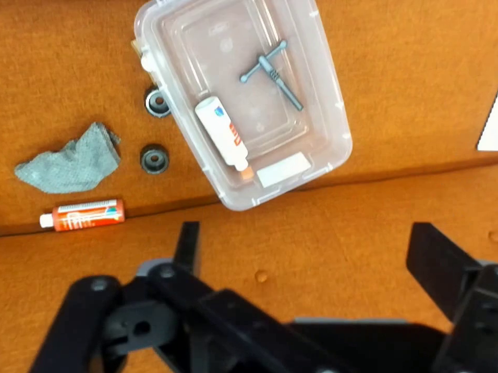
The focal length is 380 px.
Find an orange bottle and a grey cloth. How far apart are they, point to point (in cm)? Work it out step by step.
Orange bottle: at (90, 215), depth ≈ 83.4 cm
Grey cloth: at (71, 164), depth ≈ 77.9 cm
Offset across the image ≈ 10.9 cm
Depth offset = 83.4 − 77.9 = 5.5 cm
Total distance = √(offset across the image² + depth offset²) = √(10.9² + 5.5²) = 12.2 cm
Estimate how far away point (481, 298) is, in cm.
9.6
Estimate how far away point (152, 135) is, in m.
0.80
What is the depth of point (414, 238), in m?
0.16
